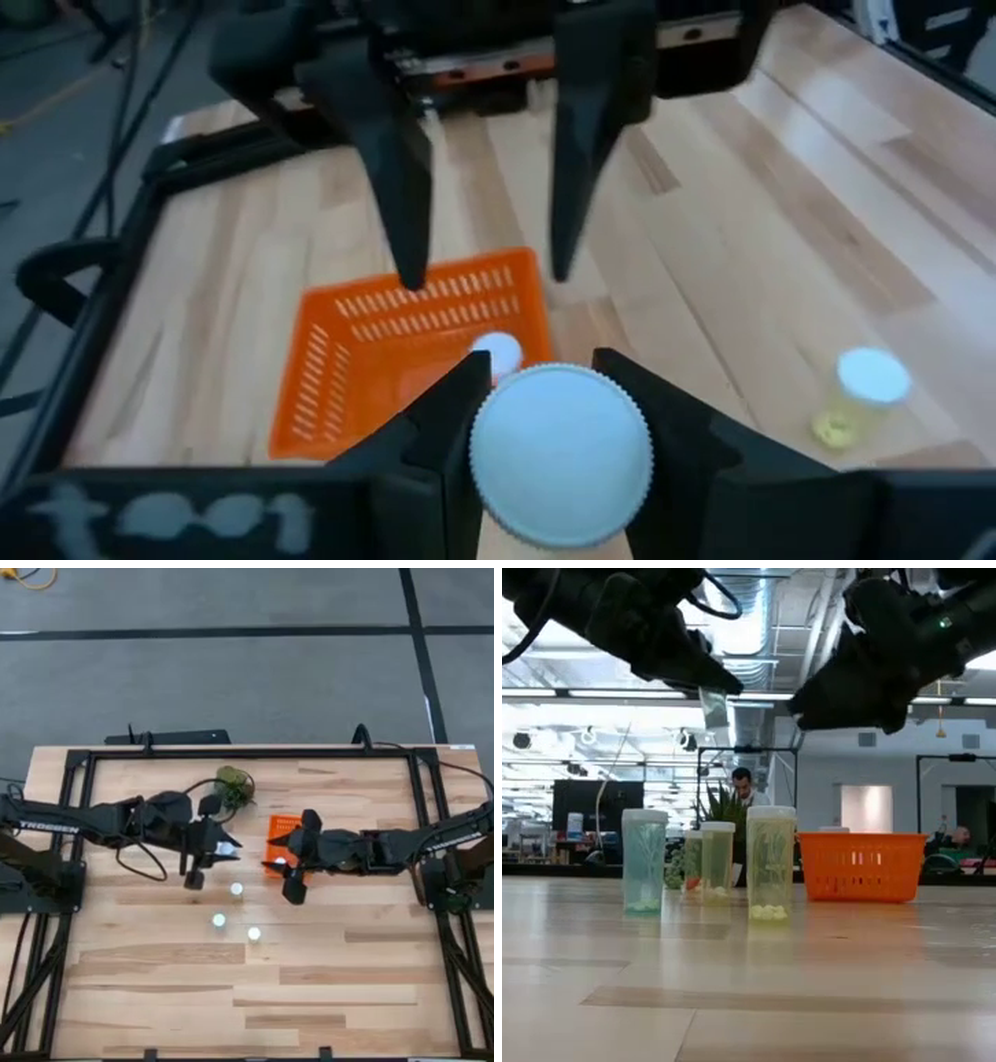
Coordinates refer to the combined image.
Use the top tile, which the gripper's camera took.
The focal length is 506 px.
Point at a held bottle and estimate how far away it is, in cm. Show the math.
Position in the image: (562, 456)
Endpoints: (469, 456), (652, 456)
Size in the image = 652 - 469 = 183 px
Physical size ≈ 2.6 cm
Depth = focal length × physical size / size in the image = 506 × 2.6 / 183 = 7.2 cm
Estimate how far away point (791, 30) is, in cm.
50.0
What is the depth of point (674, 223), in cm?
37.2
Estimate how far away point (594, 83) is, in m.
0.15
